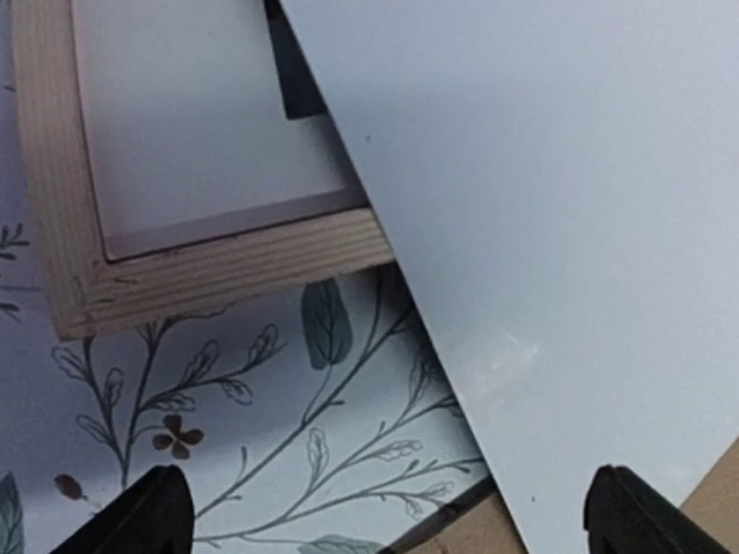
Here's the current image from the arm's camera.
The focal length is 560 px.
(1) The smooth white sheet seen at (612, 64): offset from the fingertips, in the hand frame? Write numbers in words.
Solution: Right: sixty-three millimetres, then up: sixty-five millimetres, then forward: eighty-eight millimetres
